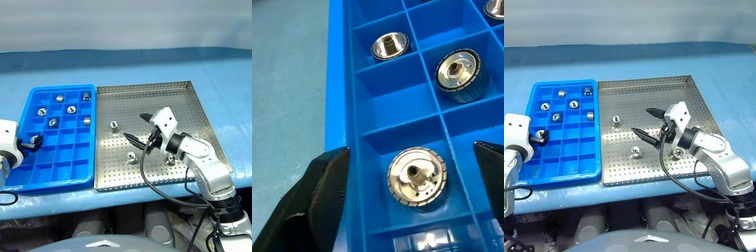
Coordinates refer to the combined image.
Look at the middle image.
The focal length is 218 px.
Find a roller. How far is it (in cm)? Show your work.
Location: (418, 177)
Edges: (387, 176), (446, 176)
Apparent span = 446 - 387 = 59 px
Real span ~ 3.5 cm
Distance from the camera = focal length * real span / apparent span = 218 * 3.5 / 59 = 12.9 cm
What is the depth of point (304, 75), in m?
0.243
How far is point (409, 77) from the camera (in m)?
0.177
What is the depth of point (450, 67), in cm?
15.6
